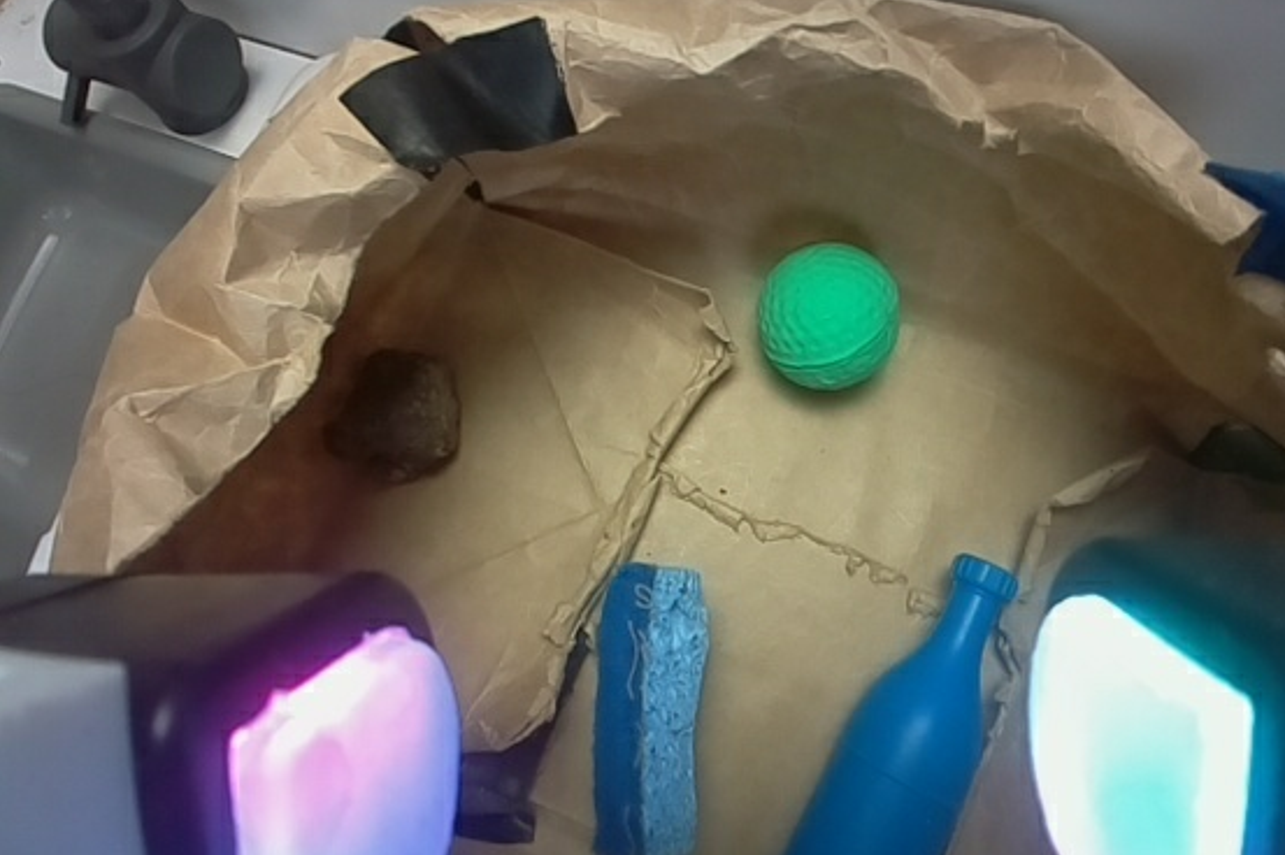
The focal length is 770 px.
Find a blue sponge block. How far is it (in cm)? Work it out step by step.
Position in the image: (651, 714)
Endpoints: (595, 711), (695, 718)
Size in pixels = √((695 - 595)² + (718 - 711)²) = 100 px
True size ≈ 2.5 cm
Distance from the camera = focal length · true size / size in pixels = 770 · 2.5 / 100 = 19.2 cm
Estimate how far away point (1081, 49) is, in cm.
13.7
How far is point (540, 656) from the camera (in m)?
0.200
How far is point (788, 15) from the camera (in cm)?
14.7
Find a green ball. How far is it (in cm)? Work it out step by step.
Position in the image: (828, 317)
Endpoints: (828, 242), (828, 391)
Size in pixels = 391 - 242 = 149 px
True size ≈ 4.1 cm
Distance from the camera = focal length · true size / size in pixels = 770 · 4.1 / 149 = 21.2 cm
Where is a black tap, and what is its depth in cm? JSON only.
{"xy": [138, 26], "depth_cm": 23.9}
